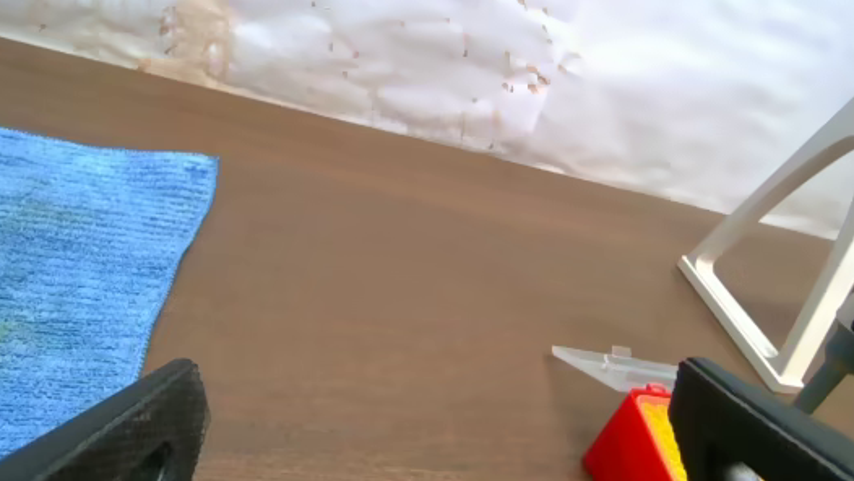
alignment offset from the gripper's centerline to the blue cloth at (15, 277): Left by 24 centimeters, then down by 9 centimeters.
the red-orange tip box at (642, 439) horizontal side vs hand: Right.
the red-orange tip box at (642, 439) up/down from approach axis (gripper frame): Down by 15 centimeters.
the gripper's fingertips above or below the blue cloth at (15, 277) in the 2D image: Below.
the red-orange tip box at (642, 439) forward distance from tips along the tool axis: 12 centimeters.
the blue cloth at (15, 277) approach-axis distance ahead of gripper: 15 centimeters.
